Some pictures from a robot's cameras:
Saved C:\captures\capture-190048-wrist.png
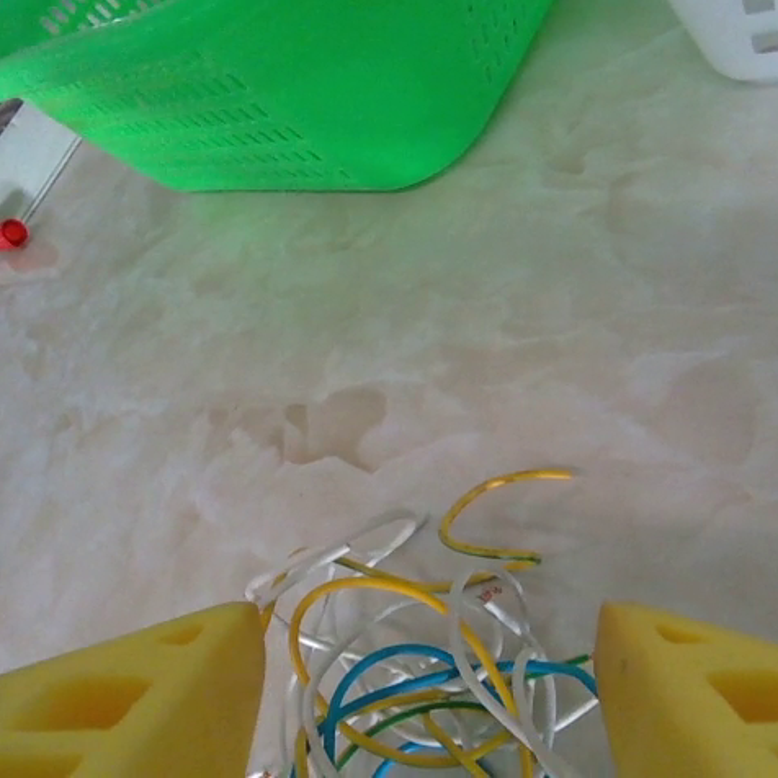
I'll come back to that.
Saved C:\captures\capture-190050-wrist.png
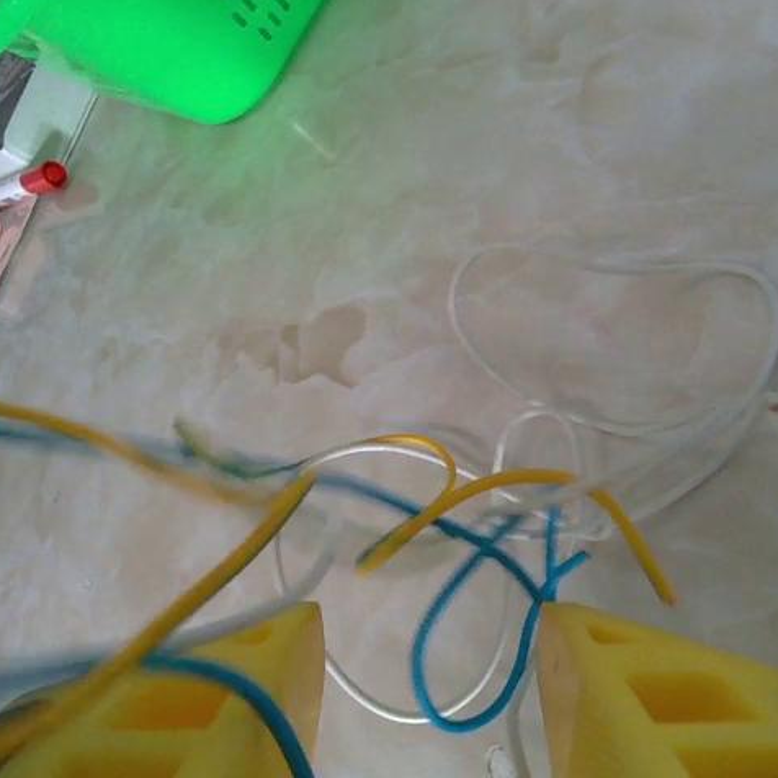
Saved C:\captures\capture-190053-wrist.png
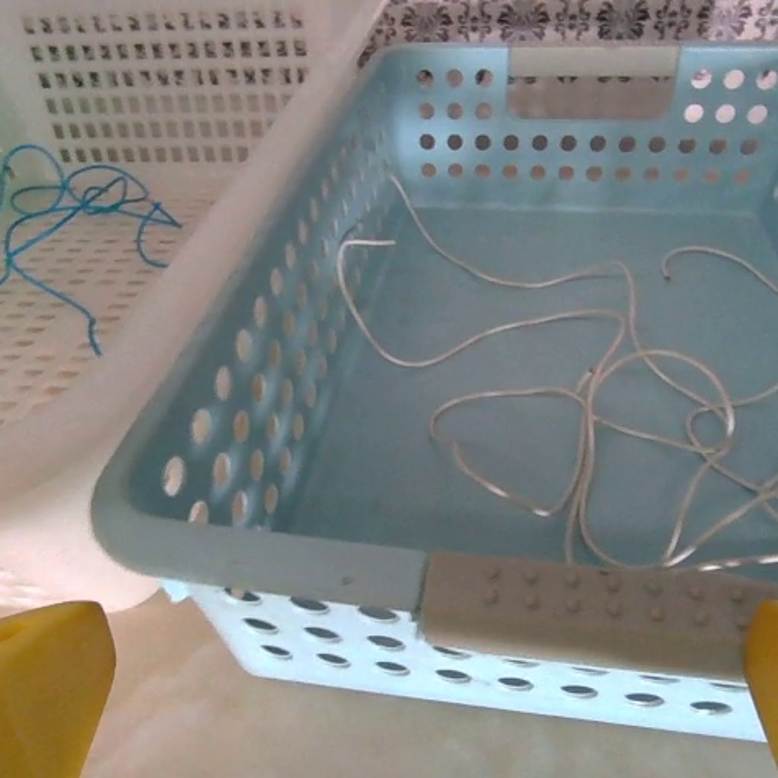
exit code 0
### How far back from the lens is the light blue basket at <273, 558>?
4.2 inches.

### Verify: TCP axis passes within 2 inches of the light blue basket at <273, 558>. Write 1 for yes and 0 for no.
1

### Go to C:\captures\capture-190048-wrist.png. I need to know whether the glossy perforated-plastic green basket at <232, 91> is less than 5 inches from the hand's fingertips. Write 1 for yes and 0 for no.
0

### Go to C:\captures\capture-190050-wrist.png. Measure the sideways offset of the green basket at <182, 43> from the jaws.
Left by 3.8 inches.

